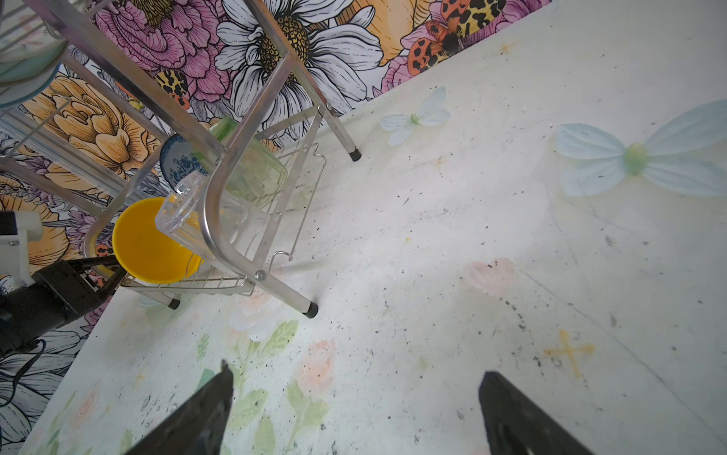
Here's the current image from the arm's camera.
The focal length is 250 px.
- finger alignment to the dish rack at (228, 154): left: 10.0 cm, up: 5.3 cm
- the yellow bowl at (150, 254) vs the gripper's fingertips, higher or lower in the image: higher
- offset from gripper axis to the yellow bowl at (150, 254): left: 27.1 cm, down: 8.0 cm
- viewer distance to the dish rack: 20.5 cm
